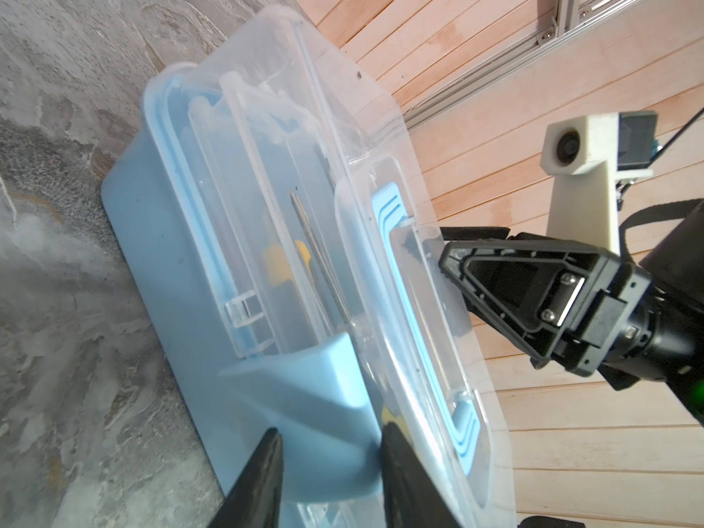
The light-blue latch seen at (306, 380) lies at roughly 9.2 centimeters from the camera.
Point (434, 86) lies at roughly 74.9 centimeters from the camera.
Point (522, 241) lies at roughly 18.3 centimeters from the camera.
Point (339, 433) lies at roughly 9.1 centimeters from the camera.
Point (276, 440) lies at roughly 8.3 centimeters from the camera.
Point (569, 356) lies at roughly 18.4 centimeters from the camera.
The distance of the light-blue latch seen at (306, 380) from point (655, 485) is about 78.5 centimeters.
